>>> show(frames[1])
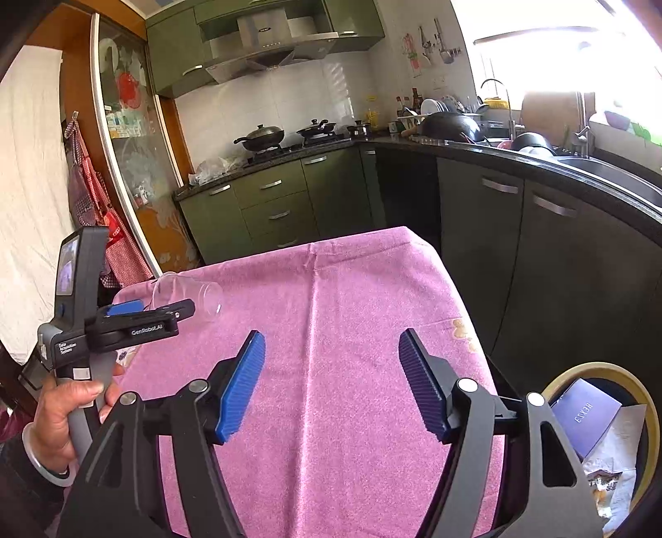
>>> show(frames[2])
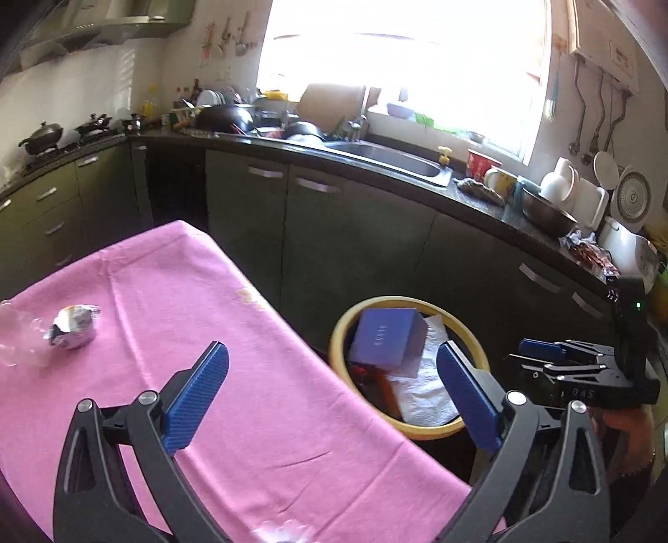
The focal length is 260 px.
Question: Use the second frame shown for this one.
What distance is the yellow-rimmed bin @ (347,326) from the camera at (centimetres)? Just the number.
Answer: 33.9

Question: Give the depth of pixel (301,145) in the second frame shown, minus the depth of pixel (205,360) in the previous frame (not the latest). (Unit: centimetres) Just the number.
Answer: 42.2

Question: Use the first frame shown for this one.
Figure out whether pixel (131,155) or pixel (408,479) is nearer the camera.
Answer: pixel (408,479)

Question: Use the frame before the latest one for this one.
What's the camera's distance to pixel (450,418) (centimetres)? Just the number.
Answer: 6.3

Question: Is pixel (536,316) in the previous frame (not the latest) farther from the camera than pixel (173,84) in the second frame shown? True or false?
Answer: false

